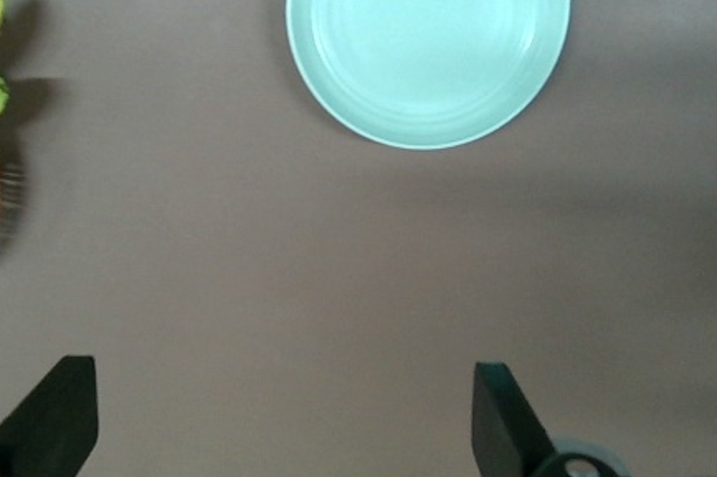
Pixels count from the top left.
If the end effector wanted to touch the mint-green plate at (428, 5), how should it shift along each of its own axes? right 0.085 m, up 0.144 m and forward 0.317 m
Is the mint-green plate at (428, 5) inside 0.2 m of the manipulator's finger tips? no
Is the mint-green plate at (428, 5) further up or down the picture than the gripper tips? up
